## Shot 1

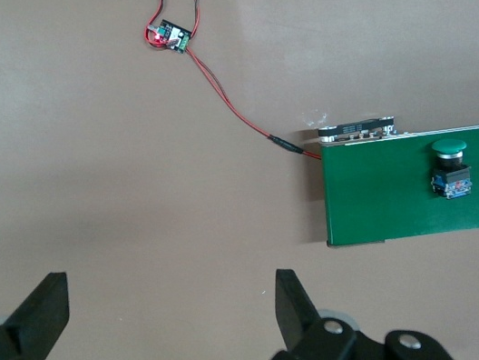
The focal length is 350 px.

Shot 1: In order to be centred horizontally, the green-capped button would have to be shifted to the left.
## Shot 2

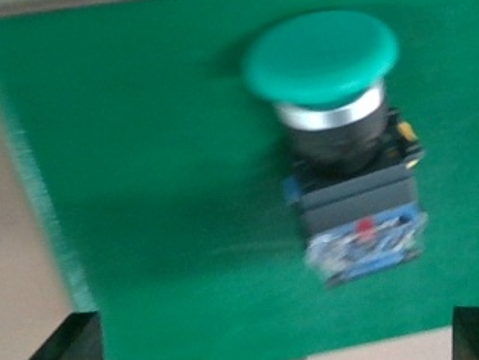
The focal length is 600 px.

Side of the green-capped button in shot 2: right.
